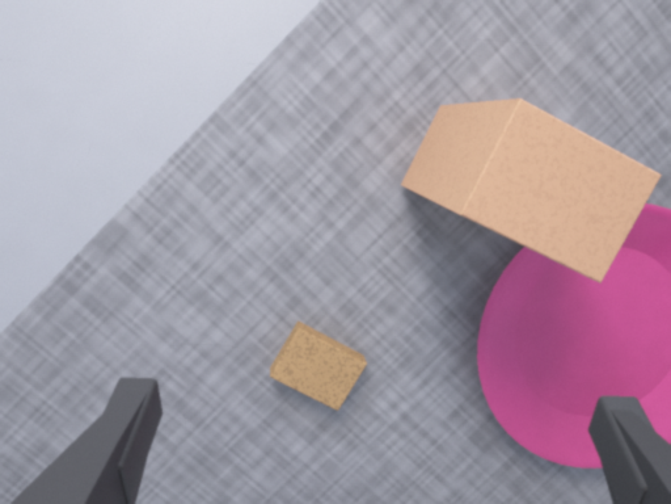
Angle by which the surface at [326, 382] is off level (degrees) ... 0
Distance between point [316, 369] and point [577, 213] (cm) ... 22
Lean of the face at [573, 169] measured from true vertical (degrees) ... 90
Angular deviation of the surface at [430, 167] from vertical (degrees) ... 0
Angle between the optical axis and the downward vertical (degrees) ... 13
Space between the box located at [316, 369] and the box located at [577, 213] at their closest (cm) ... 13
